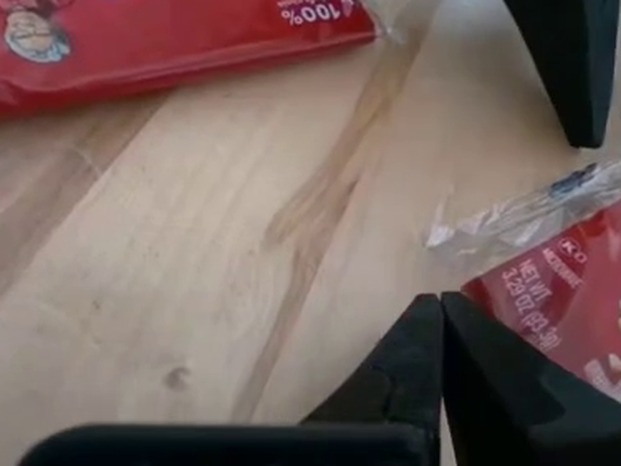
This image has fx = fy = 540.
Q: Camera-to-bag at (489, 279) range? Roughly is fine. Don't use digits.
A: Twelve centimetres
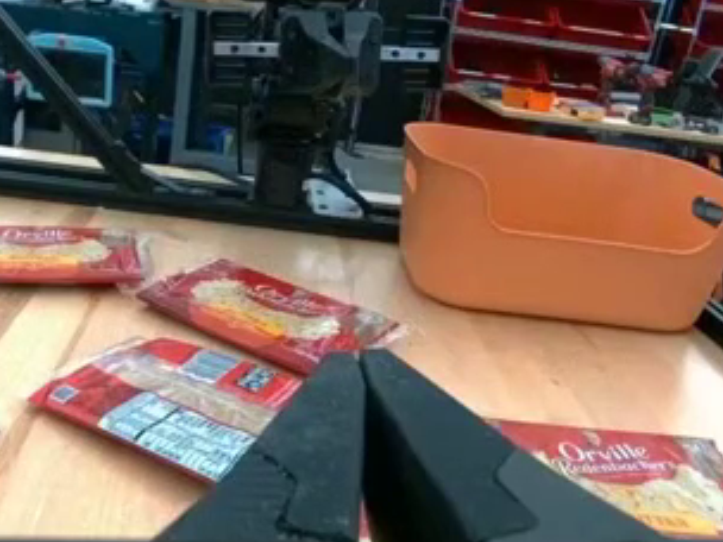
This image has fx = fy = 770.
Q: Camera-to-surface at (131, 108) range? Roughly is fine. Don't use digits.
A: Two hundred sixty-seven centimetres
